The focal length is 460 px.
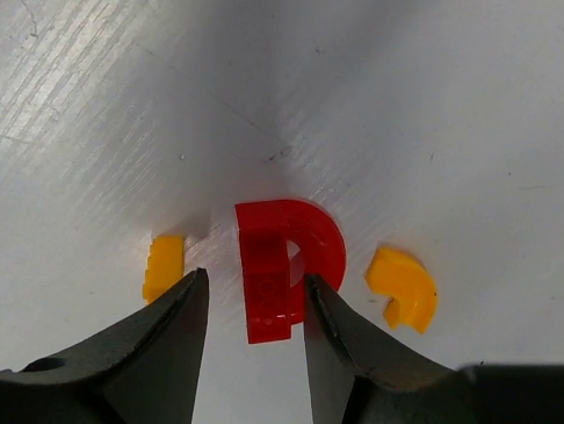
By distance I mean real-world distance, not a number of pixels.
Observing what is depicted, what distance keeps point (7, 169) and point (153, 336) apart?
9.1 centimetres

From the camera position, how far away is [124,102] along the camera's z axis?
0.456 ft

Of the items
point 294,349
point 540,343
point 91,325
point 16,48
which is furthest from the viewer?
point 540,343

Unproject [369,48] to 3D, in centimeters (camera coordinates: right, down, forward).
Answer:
(2.7, -5.1, 14.4)

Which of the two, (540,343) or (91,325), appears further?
(540,343)

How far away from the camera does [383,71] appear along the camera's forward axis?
0.484ft

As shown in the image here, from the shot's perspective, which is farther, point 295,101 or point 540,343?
point 540,343

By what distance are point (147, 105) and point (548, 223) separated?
0.163m

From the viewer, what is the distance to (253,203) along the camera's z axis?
0.525 ft

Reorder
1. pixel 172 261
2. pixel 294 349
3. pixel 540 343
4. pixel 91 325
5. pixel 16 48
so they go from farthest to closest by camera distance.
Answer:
pixel 540 343
pixel 294 349
pixel 91 325
pixel 172 261
pixel 16 48

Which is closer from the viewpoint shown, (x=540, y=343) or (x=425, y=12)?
(x=425, y=12)

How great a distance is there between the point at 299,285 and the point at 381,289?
1.42 inches

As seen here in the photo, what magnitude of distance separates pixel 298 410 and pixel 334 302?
0.126m

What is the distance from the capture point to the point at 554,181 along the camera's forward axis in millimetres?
178

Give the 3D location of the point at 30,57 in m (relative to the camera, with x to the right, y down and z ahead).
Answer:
(-0.072, -0.044, 0.129)

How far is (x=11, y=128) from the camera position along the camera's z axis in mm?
136

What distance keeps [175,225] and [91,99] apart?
1.96 inches

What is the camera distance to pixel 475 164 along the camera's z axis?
169mm

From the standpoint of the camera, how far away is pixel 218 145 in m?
0.150

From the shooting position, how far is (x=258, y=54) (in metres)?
0.139

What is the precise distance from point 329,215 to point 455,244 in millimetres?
56

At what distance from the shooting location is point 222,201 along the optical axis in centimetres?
15.9

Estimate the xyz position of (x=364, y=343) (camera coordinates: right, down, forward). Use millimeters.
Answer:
(16, 25, 86)
